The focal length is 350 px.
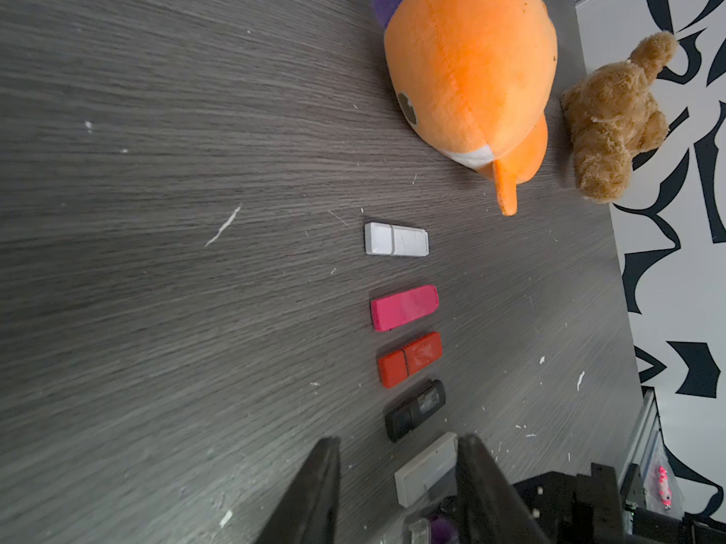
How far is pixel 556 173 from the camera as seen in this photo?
449mm

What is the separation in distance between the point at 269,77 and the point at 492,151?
0.447 ft

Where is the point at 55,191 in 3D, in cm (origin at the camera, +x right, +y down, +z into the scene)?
(-10.5, -2.6, 13.1)

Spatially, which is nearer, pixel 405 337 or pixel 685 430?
pixel 405 337

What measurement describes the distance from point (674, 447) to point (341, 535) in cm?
80.4

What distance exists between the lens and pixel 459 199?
0.293m

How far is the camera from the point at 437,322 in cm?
25.8

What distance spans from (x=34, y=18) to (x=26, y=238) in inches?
2.87

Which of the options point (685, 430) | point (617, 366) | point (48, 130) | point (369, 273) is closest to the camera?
point (48, 130)

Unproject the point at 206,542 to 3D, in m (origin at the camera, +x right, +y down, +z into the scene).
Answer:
(-0.061, 0.101, 0.150)

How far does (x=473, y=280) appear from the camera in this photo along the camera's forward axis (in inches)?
11.59

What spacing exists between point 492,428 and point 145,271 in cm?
27.1

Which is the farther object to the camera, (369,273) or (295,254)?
(369,273)

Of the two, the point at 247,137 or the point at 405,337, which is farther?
the point at 405,337

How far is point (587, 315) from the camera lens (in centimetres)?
46.8

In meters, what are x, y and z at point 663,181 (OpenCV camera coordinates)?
(0.546, -0.155, 0.591)

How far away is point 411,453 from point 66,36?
9.98 inches

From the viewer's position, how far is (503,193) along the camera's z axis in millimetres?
255

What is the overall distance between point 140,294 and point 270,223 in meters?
0.062

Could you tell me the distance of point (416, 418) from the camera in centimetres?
22.4

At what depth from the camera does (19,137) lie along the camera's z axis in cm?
12.6

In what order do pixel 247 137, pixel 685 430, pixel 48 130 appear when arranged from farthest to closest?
pixel 685 430 → pixel 247 137 → pixel 48 130

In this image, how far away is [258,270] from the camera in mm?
175
